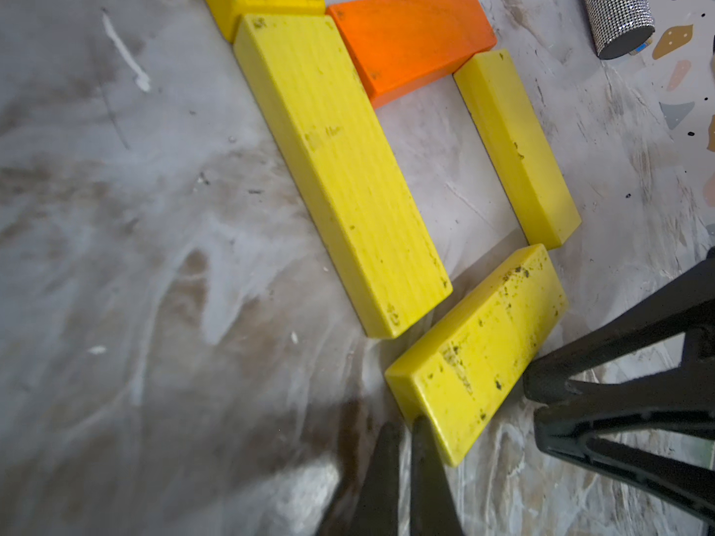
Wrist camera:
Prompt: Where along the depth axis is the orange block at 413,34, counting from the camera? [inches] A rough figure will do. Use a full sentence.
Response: Along the camera's viewing axis, the orange block at 413,34 is 5in out.

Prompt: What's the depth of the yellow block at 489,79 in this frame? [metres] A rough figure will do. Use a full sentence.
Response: Looking through the camera, the yellow block at 489,79 is about 0.14m away.

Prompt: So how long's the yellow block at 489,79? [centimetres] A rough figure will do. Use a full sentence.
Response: The longest visible dimension of the yellow block at 489,79 is 9cm.

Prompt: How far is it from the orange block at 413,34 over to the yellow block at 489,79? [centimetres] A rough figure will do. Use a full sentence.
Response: A straight line from the orange block at 413,34 to the yellow block at 489,79 would be 4cm long.

